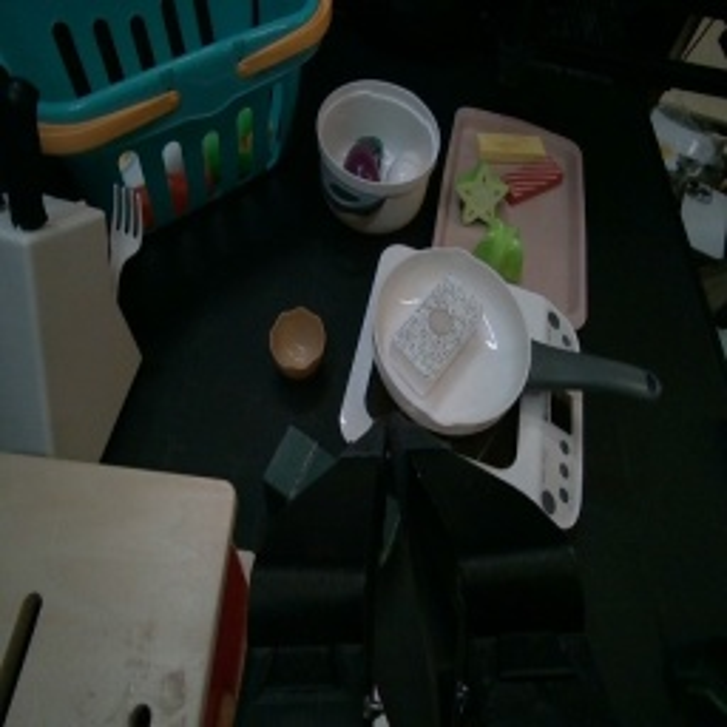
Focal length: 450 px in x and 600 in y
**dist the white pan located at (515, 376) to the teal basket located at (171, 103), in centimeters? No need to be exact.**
29

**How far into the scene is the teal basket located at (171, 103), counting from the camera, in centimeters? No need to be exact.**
32

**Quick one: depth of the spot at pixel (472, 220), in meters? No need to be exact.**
0.45

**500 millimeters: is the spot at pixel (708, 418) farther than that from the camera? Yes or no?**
No.

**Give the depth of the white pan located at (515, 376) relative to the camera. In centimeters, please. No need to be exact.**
31

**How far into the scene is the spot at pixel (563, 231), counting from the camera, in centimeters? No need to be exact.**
46

